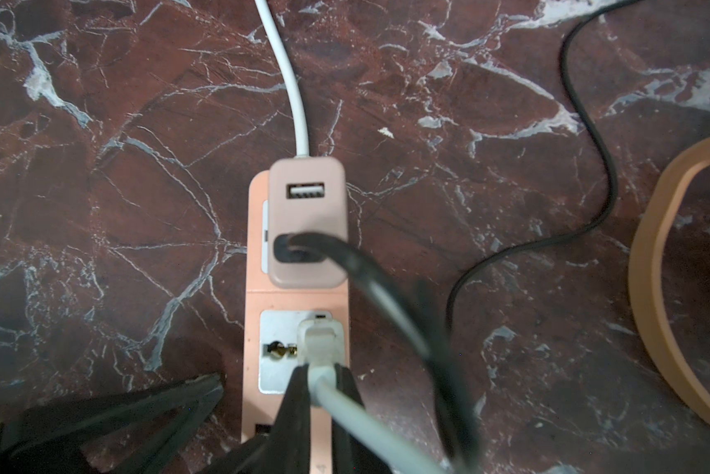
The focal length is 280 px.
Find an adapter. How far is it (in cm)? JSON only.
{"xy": [306, 199], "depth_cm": 9.1}
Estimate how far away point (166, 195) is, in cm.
17.9
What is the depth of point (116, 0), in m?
0.205
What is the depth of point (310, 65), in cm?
18.0
